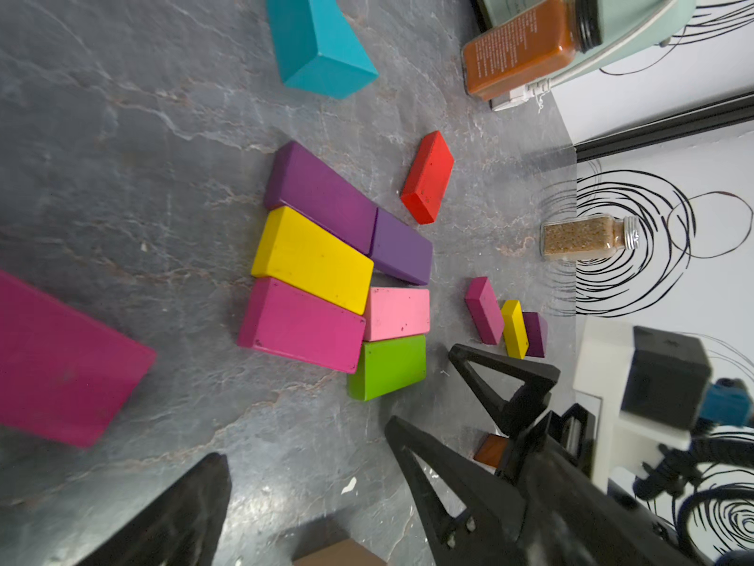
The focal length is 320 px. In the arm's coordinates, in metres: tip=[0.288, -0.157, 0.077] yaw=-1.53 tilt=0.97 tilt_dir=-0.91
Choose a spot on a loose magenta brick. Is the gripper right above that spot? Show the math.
Loose magenta brick: at (26, 343)
Spot straight below the gripper: (256, 411)
Error right in the picture ≈ -0.070 m
Error up in the picture ≈ 0.037 m
Picture right, in the arm's axes = (cos(yaw), sin(yaw)) = (cos(-1.53), sin(-1.53)) = (0.041, -0.999)
Picture up, in the arm's axes = (-sin(yaw), cos(yaw)) = (0.999, 0.041)
Move = error right * picture right + error up * picture up = -0.070 * (0.041, -0.999) + 0.037 * (0.999, 0.041) = (0.034, 0.071) m
New position = tip + move = (0.288, -0.157) + (0.034, 0.071) = (0.322, -0.086) m
Length of the move = sqrt(0.034^2 + 0.071^2) = 0.079 m
Lined up (within 0.02 m)? 0.079 >= 0.02, so no
